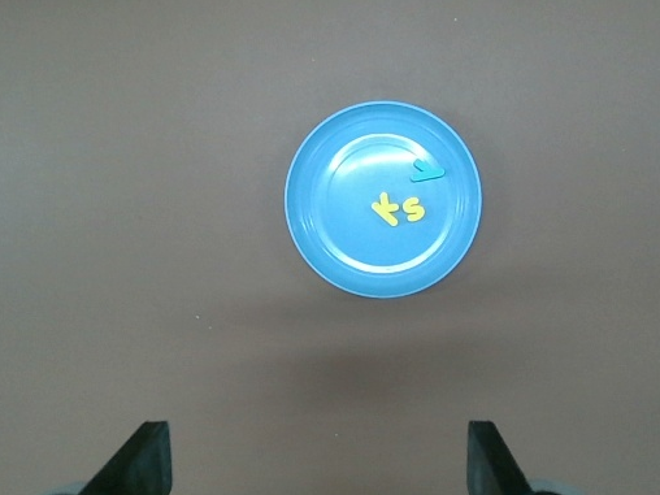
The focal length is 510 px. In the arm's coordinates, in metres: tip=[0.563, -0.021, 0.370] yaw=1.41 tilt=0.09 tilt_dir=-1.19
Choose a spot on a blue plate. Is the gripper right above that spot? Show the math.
Blue plate: at (383, 185)
Spot straight below the gripper: (368, 254)
Offset right in the image ≈ 0.018 m
Offset up in the image ≈ 0.072 m
Image right, in the arm's axes = (cos(yaw), sin(yaw)) = (cos(1.41), sin(1.41)) = (0.160, 0.987)
Image up, in the arm's axes = (-sin(yaw), cos(yaw)) = (-0.987, 0.160)
Move = offset right × image right + offset up × image up = 0.018 × (0.160, 0.987) + 0.072 × (-0.987, 0.160) = (-0.068, 0.029) m
New position = tip + move = (0.563, -0.021) + (-0.068, 0.029) = (0.495, 0.008) m
Distance to move = √((-0.068)² + 0.029²) = 0.074 m
Lined up (within 0.02 m)? 0.074 ≥ 0.02, so no
